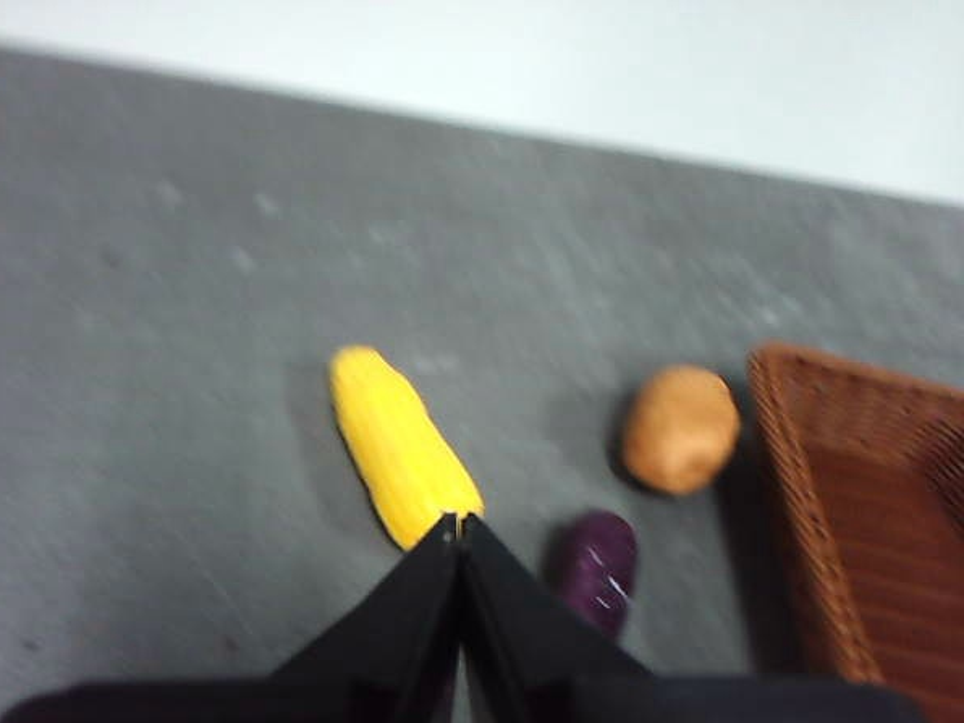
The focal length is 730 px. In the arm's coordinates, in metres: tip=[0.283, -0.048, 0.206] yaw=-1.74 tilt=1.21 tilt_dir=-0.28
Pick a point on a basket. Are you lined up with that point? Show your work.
Basket: at (867, 518)
Going straight down, the gripper lands: below the picture
Offset right in the picture ≈ 0.314 m
Offset up in the picture ≈ 0.205 m
Picture right, in the arm's axes = (cos(yaw), sin(yaw)) = (cos(-1.74), sin(-1.74)) = (-0.168, -0.986)
Picture up, in the arm's axes = (-sin(yaw), cos(yaw)) = (0.986, -0.168)
Move = offset right × picture right + offset up × picture up = 0.314 × (-0.168, -0.986) + 0.205 × (0.986, -0.168) = (0.149, -0.344) m
Goal = tip + move = (0.283, -0.048) + (0.149, -0.344) = (0.432, -0.392) m
Distance to move = √(0.149² + (-0.344)²) = 0.375 m
Lined up (within 0.02 m)? 0.375 ≥ 0.02, so no
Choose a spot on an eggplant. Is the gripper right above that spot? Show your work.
Eggplant: at (596, 570)
Going straight down, the gripper lands: below the picture
Offset right in the picture ≈ 0.107 m
Offset up in the picture ≈ 0.111 m
Picture right, in the arm's axes = (cos(yaw), sin(yaw)) = (cos(-1.74), sin(-1.74)) = (-0.168, -0.986)
Picture up, in the arm's axes = (-sin(yaw), cos(yaw)) = (0.986, -0.168)
Move = offset right × picture right + offset up × picture up = 0.107 × (-0.168, -0.986) + 0.111 × (0.986, -0.168) = (0.091, -0.124) m
Goal = tip + move = (0.283, -0.048) + (0.091, -0.124) = (0.374, -0.172) m
Distance to move = √(0.091² + (-0.124)²) = 0.154 m
Lined up (within 0.02 m)? 0.154 ≥ 0.02, so no
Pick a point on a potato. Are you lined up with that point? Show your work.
Potato: at (681, 427)
Going straight down, the gripper lands: below the picture
Offset right in the picture ≈ 0.163 m
Offset up in the picture ≈ 0.200 m
Picture right, in the arm's axes = (cos(yaw), sin(yaw)) = (cos(-1.74), sin(-1.74)) = (-0.168, -0.986)
Picture up, in the arm's axes = (-sin(yaw), cos(yaw)) = (0.986, -0.168)
Move = offset right × picture right + offset up × picture up = 0.163 × (-0.168, -0.986) + 0.200 × (0.986, -0.168) = (0.170, -0.194) m
Goal = tip + move = (0.283, -0.048) + (0.170, -0.194) = (0.453, -0.242) m
Distance to move = √(0.170² + (-0.194)²) = 0.258 m
Lined up (within 0.02 m)? 0.258 ≥ 0.02, so no
